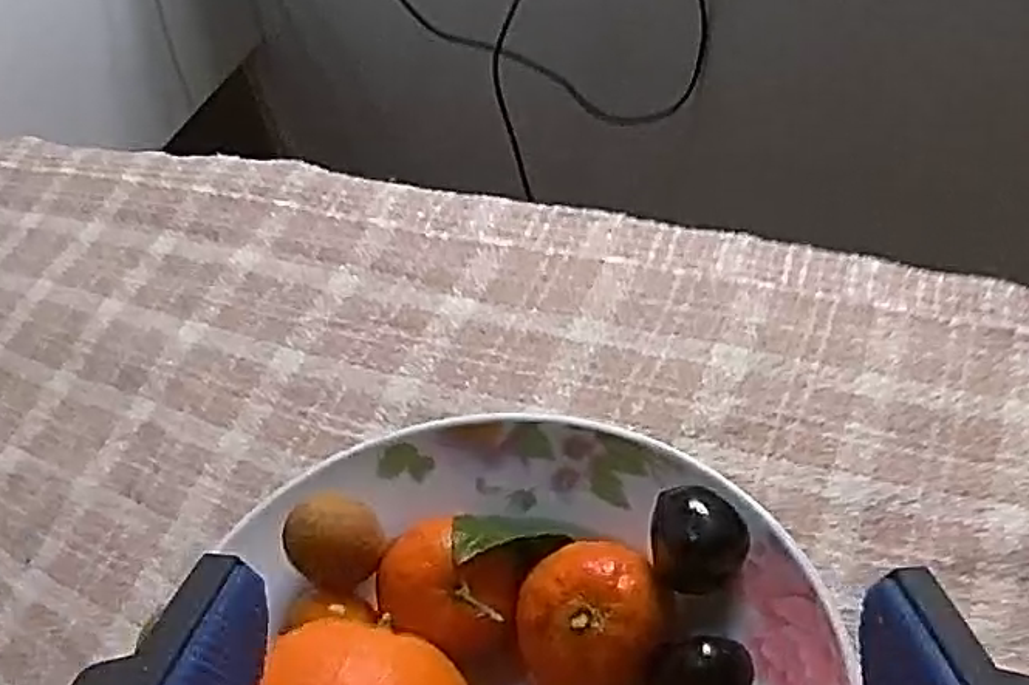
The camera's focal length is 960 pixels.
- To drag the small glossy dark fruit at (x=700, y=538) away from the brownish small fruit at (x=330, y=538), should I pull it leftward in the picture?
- no
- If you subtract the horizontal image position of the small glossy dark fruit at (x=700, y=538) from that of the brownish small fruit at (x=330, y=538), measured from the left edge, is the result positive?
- no
